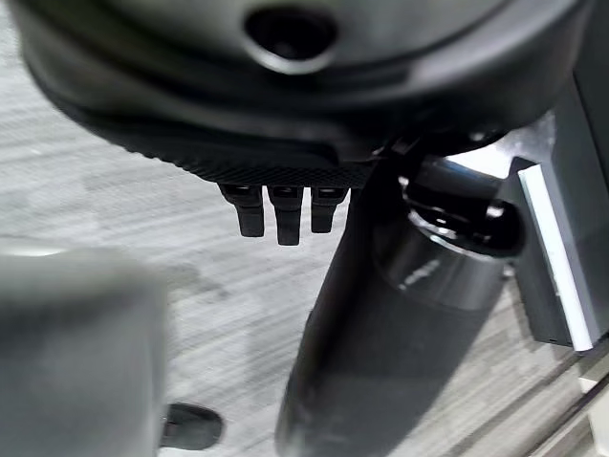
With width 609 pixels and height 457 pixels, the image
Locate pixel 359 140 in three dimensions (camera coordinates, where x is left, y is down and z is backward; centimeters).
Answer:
(-1.1, -1.8, -6.0)

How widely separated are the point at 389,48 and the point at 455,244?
38 millimetres

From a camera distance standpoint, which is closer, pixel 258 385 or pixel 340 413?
pixel 340 413

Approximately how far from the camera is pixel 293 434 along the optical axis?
9.8 cm

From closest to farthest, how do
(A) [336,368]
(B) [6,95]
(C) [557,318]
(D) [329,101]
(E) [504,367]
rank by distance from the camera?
(D) [329,101], (A) [336,368], (B) [6,95], (C) [557,318], (E) [504,367]

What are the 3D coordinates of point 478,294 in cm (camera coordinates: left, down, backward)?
(-3.7, 1.4, -6.0)

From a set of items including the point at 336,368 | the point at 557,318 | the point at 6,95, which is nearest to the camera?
the point at 336,368

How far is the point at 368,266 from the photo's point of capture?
67 mm

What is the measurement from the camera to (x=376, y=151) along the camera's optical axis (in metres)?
0.063

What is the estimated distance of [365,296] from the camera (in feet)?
0.223

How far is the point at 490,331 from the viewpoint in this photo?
817 millimetres

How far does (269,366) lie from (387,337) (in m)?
0.614

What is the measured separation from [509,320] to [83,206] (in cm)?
109.5

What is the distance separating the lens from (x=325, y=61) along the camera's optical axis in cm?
4.9

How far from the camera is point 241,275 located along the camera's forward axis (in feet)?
2.009

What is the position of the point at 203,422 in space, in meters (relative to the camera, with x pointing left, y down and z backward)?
(0.187, 0.359, -0.543)

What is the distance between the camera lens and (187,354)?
56.3 centimetres

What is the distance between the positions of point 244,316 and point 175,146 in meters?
0.584

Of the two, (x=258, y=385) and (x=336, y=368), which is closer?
(x=336, y=368)

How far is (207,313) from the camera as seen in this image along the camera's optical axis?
58.3 centimetres

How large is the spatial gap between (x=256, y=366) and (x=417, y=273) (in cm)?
62.2

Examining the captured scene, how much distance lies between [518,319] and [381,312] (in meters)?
1.043

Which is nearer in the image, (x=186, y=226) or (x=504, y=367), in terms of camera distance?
(x=186, y=226)
